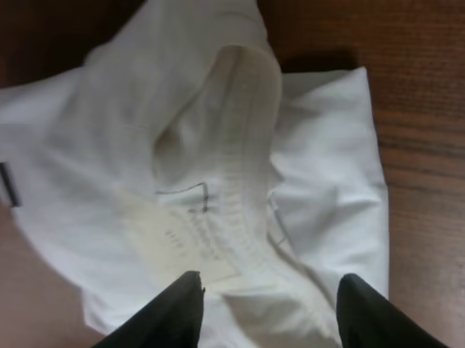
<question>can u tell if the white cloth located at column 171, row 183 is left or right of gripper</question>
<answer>left</answer>
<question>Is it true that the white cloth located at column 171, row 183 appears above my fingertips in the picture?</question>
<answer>yes</answer>
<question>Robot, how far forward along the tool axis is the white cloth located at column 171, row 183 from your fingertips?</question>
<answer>5.1 centimetres</answer>
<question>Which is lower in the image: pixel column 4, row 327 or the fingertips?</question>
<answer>pixel column 4, row 327</answer>
